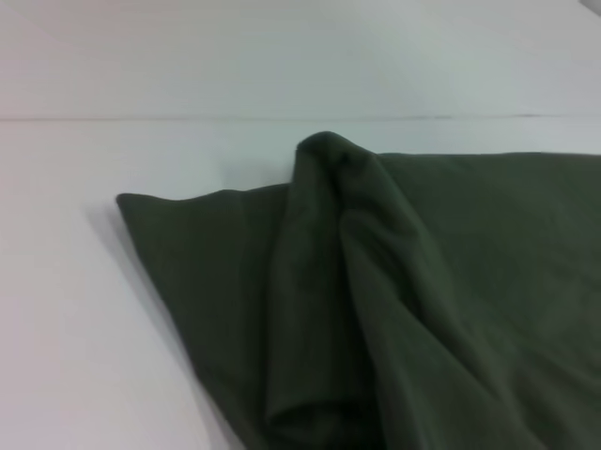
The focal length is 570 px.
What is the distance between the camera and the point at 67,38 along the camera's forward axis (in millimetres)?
402

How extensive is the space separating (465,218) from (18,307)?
272mm

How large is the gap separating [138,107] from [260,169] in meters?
0.09

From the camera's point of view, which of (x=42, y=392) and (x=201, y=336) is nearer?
(x=42, y=392)

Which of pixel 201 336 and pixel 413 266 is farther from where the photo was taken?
pixel 413 266

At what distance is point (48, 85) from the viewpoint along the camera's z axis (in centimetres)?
35.5

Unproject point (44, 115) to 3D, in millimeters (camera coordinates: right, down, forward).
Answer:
(-144, -65, 332)

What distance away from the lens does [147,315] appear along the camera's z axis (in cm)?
25.3

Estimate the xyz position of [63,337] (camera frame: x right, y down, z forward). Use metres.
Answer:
(-0.093, 0.044, 0.233)

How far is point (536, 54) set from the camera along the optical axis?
69.7cm

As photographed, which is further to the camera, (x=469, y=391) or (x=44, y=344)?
(x=469, y=391)

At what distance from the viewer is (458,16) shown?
71.6 cm

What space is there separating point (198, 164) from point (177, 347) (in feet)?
0.43

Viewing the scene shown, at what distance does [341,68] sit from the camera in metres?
0.50

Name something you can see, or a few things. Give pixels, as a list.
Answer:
- raised ridge [329,169]

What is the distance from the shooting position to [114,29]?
1.417 ft

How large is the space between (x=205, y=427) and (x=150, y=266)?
8.3 centimetres

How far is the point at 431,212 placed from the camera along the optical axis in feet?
1.23
